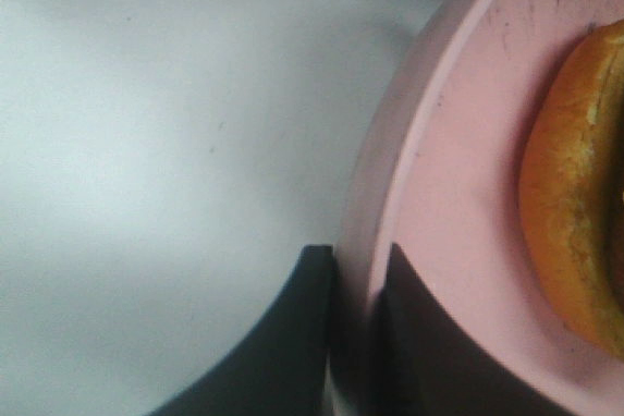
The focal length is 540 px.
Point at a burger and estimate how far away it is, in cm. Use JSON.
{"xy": [608, 181], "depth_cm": 14.0}
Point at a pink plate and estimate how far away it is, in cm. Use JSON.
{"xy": [437, 170], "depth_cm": 13.8}
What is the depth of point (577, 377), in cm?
16.7
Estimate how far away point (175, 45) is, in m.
0.206
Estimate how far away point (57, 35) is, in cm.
18.3
